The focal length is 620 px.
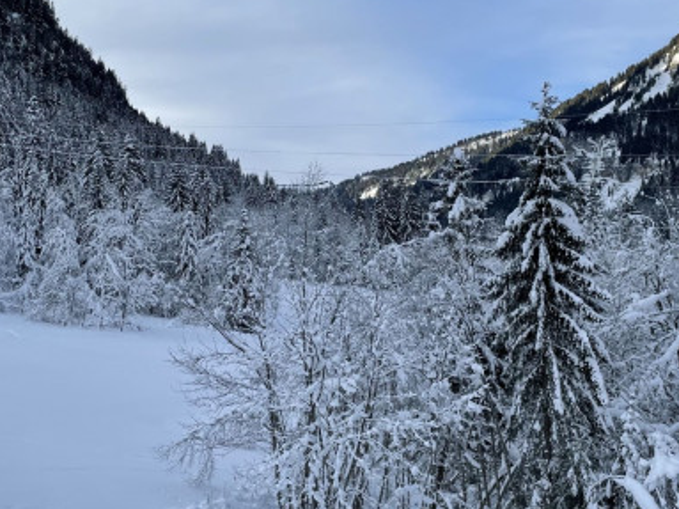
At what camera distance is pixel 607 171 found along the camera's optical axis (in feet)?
93.5

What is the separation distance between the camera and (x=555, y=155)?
15.5 metres

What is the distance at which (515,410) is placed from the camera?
16.4m

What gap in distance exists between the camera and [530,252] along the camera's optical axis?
51.5ft

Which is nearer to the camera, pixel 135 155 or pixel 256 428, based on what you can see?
pixel 256 428

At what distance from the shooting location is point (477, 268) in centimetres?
2068

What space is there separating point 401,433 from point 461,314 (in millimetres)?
5504

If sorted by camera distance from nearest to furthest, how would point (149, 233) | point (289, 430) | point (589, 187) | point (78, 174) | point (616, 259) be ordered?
point (289, 430), point (616, 259), point (589, 187), point (149, 233), point (78, 174)

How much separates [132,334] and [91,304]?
367 centimetres

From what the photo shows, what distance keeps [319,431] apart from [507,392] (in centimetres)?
671

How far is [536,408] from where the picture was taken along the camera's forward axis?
1627 cm

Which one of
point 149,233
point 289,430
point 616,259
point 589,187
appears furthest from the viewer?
point 149,233

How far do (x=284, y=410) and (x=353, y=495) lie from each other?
256cm

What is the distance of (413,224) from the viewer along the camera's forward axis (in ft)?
207

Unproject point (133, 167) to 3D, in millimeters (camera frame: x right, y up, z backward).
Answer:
(-25100, 10615, -74820)

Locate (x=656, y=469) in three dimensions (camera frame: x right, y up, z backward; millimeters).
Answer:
(4767, -3218, -9600)

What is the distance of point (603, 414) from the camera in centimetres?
1602

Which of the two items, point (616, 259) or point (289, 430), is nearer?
point (289, 430)

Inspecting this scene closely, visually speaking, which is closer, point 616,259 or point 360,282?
point 360,282

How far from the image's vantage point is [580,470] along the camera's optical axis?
50.7 feet

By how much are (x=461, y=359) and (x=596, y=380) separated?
3352 mm

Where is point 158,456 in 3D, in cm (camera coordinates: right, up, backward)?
(-595, -663, -2052)

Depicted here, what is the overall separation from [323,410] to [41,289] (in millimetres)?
36930
